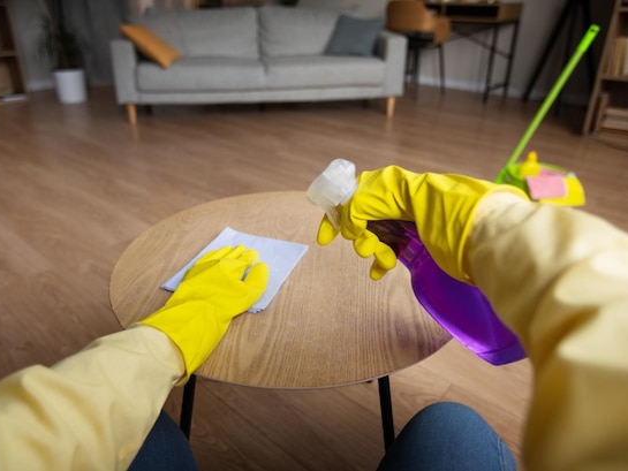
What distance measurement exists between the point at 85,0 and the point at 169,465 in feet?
17.7

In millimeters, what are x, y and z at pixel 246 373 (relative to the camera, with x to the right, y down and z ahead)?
(-96, 195, 624)

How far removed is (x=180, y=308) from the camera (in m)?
0.63

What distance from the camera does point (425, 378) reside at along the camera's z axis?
3.88 feet

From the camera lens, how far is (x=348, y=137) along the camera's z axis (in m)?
3.13

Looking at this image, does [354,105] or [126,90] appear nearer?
[126,90]

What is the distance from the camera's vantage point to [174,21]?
372 cm

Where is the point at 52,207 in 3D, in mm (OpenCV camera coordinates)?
(-1236, -131, 2094)

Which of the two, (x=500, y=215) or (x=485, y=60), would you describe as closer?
(x=500, y=215)

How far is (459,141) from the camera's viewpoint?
120 inches

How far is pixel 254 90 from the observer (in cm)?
354

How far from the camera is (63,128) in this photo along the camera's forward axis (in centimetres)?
333

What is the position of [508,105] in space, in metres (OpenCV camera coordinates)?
(1.80, -1.20, 4.09)

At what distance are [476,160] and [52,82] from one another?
14.9ft

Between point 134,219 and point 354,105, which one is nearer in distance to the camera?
point 134,219

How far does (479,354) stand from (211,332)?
0.37 meters

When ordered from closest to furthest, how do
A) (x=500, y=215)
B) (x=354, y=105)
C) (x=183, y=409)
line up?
1. (x=500, y=215)
2. (x=183, y=409)
3. (x=354, y=105)

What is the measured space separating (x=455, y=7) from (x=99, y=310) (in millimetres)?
4159

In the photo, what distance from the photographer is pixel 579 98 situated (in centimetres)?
402

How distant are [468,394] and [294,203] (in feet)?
2.17

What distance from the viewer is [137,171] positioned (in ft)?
8.32

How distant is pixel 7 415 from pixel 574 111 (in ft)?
14.7

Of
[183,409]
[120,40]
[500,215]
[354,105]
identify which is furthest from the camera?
[354,105]
